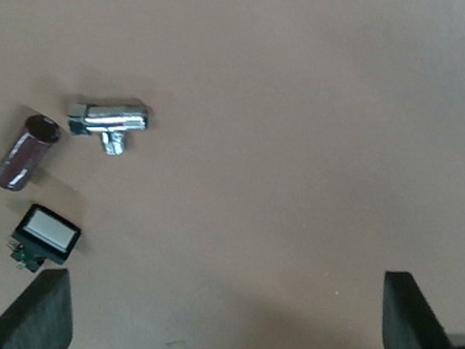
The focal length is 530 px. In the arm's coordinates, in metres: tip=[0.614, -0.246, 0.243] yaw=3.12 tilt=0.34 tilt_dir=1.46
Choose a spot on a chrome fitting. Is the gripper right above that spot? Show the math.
Chrome fitting: at (108, 122)
Spot straight below the gripper: (255, 44)
Offset right in the picture ≈ -0.113 m
Offset up in the picture ≈ -0.055 m
Picture right, in the arm's axes = (cos(yaw), sin(yaw)) = (cos(3.12), sin(3.12)) = (-1.000, 0.022)
Picture up, in the arm's axes = (-sin(yaw), cos(yaw)) = (-0.022, -1.000)
Move = offset right × picture right + offset up × picture up = -0.113 × (-1.000, 0.022) + (-0.055) × (-0.022, -1.000) = (0.114, 0.053) m
Goal = tip + move = (0.614, -0.246) + (0.114, 0.053) = (0.728, -0.193) m
Length of the move = √(0.114² + 0.053²) = 0.126 m
Lined up (within 0.02 m)? 0.126 ≥ 0.02, so no
